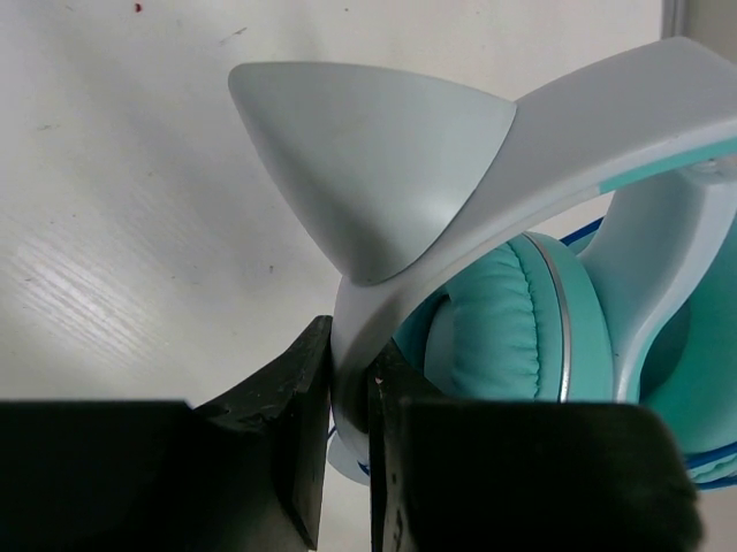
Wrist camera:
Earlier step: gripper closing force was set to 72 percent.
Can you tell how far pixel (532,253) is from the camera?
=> approximately 10.4 centimeters
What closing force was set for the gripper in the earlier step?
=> 72 percent
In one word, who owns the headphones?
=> Unknown
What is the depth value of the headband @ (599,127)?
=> approximately 7.4 centimeters
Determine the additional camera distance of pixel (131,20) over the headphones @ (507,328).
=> approximately 11.6 centimeters
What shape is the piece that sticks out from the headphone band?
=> Roughly triangular, with rounded corners
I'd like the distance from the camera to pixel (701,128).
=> approximately 6.7 centimeters
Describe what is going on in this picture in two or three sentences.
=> A pair of pale grey and teal headphones is seen from close up, with a pointed piece sticking out of the band. Two black gripper fingers at the bottom of the view are around part of the band. Behind them is a pale, scuffed surface with a few small marks.
